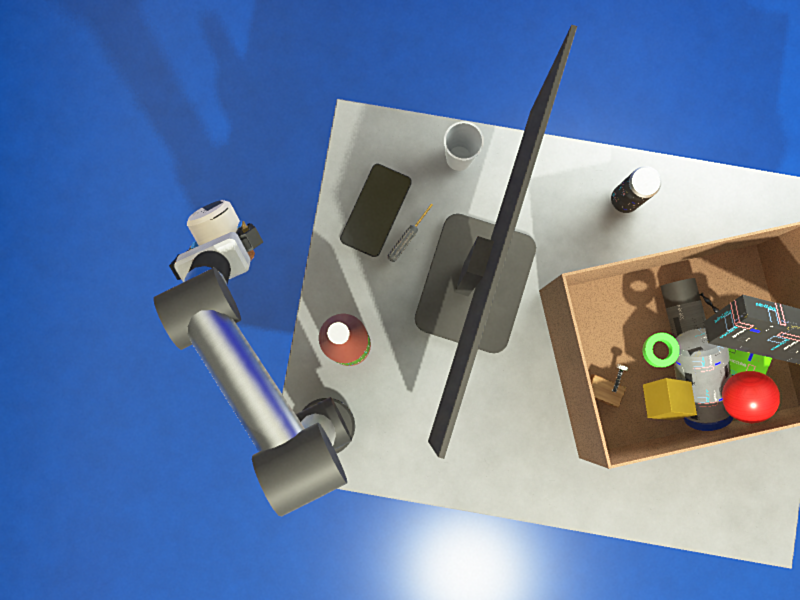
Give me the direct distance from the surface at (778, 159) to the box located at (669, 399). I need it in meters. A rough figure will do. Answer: 1.2 m
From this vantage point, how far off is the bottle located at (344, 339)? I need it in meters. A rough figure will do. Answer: 1.3 m
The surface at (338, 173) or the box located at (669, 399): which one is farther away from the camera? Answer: The surface at (338, 173)
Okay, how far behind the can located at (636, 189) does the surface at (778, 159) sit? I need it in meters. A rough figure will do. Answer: 0.8 m
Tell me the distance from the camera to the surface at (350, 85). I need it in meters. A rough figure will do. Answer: 2.3 m
